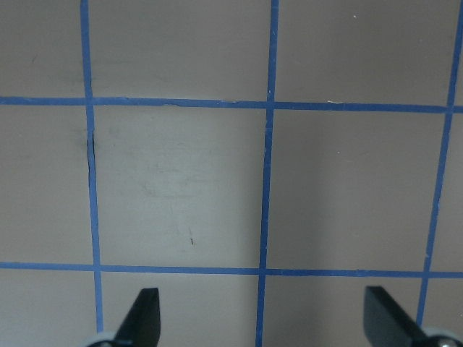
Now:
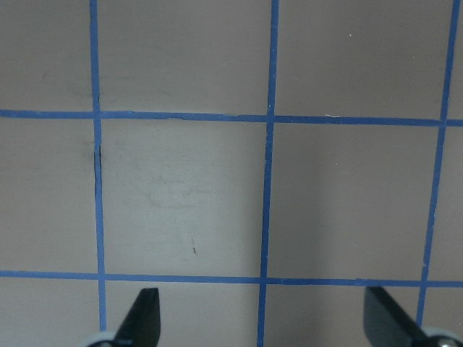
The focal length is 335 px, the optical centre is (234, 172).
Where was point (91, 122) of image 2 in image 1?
[83, 109]
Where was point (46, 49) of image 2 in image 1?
[35, 32]
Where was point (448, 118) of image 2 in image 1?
[455, 104]
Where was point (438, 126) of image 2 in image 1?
[445, 113]
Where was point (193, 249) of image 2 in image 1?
[191, 239]
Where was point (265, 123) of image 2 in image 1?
[264, 110]
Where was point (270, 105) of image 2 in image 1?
[270, 91]
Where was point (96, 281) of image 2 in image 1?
[92, 272]
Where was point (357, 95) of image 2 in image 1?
[361, 80]
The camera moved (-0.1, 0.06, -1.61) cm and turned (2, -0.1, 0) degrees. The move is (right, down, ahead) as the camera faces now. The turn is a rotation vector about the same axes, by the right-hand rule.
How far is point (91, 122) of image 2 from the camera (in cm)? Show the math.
Match in image 1: (83, 109)
Lens distortion: small
With the camera's turn undone = (83, 109) rotated by (-2, 0.1, 0) degrees = (85, 121)
Parallax in x = 85 − 91 = -6 px, too small to triangulate
Estimated depth ≈ 46.6 cm
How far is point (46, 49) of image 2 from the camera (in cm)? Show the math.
Match in image 1: (35, 32)
Lens distortion: small
With the camera's turn undone = (35, 32) rotated by (-2, 0.1, 0) degrees = (39, 46)
Parallax in x = 39 − 46 = -7 px, too small to triangulate
Estimated depth ≈ 45.2 cm
